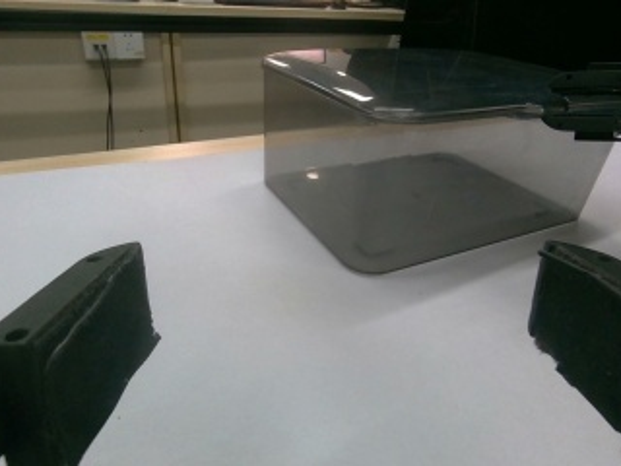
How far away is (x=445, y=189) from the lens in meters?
0.252

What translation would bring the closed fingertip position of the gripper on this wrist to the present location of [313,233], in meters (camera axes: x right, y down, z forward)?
(-0.004, -0.007, 0.187)

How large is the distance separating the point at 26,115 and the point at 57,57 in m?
0.198

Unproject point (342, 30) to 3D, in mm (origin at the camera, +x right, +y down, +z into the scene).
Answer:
(93, -595, 1238)

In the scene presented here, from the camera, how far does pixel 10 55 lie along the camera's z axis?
113.1 cm

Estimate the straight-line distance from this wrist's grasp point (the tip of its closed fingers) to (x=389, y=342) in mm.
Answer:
120

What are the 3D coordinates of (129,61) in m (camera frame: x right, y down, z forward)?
(-0.566, -0.536, 1.289)

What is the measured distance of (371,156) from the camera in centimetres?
22.6

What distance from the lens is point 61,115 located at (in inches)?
49.72

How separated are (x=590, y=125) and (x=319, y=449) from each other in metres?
0.230

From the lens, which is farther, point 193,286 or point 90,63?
point 90,63

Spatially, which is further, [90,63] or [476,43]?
[476,43]

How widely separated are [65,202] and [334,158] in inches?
8.31

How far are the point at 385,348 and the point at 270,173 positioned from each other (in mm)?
186

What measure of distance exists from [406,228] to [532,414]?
0.114 metres

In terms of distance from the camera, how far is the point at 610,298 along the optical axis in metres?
0.075

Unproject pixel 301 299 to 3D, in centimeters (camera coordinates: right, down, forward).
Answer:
(-0.5, 3.8, 24.1)

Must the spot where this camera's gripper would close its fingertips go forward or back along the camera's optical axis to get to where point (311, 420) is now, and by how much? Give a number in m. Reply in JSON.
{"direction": "forward", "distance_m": 0.062}

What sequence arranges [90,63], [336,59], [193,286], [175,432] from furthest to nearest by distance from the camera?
[90,63] > [336,59] > [193,286] > [175,432]

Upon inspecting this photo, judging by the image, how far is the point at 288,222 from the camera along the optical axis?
0.313 metres

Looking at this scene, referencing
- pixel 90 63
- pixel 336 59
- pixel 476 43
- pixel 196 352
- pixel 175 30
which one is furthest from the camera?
pixel 476 43

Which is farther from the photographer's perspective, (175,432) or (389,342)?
(389,342)

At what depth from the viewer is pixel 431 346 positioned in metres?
0.218

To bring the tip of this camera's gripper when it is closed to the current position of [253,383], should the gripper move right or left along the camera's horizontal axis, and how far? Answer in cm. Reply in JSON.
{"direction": "left", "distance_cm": 3.1}

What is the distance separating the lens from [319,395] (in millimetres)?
187

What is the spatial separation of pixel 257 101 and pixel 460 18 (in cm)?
74.9

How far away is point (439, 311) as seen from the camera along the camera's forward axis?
24.2 cm
